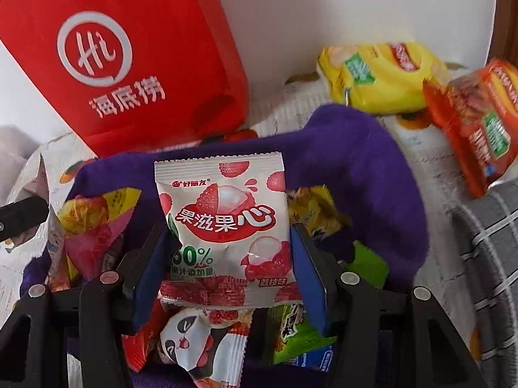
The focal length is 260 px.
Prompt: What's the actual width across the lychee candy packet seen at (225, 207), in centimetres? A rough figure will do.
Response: 5 cm

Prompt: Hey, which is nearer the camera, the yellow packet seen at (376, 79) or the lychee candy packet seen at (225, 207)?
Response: the lychee candy packet

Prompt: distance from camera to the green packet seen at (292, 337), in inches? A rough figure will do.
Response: 4 in

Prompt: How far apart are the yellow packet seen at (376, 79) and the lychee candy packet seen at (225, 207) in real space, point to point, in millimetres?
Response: 215 mm

